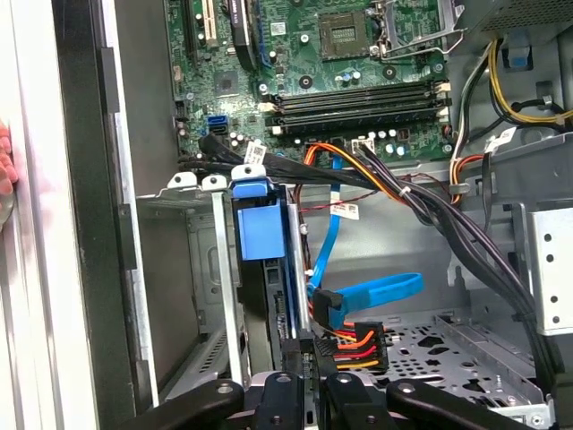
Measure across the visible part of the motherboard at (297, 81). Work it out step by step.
True size ~ 24.1 cm
Opposite edges: (173, 81), (446, 81)
Size in pixels = 446 - 173 = 273 px
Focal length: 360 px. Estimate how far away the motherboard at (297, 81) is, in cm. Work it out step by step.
Depth = focal length * true size / size in pixels = 360 * 24.1 / 273 = 31.8 cm
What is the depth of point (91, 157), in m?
0.165
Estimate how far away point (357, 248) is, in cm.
33.7
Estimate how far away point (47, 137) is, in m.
0.346
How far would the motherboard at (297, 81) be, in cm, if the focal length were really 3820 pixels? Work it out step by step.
Depth = focal length * true size / size in pixels = 3820 * 24.1 / 273 = 337.2 cm
